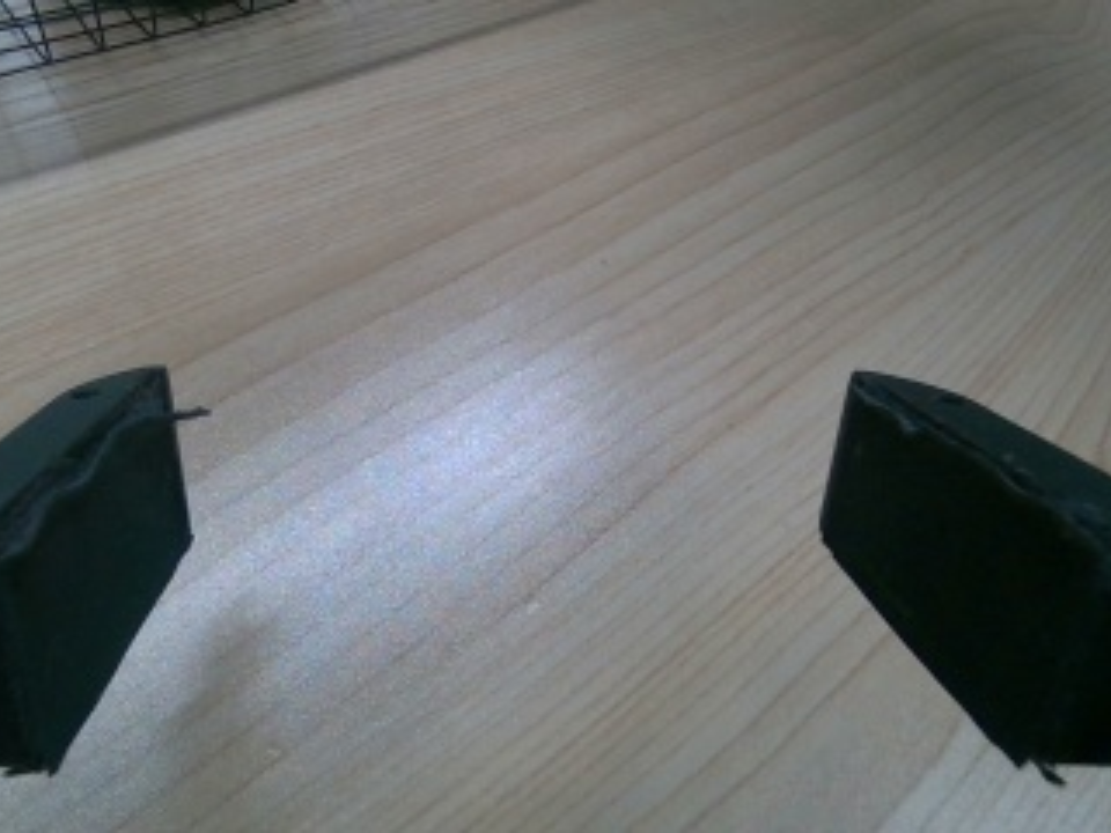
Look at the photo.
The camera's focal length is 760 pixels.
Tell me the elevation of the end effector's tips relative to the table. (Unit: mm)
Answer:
36mm
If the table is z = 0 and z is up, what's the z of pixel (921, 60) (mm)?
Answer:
0mm
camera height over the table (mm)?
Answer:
132mm
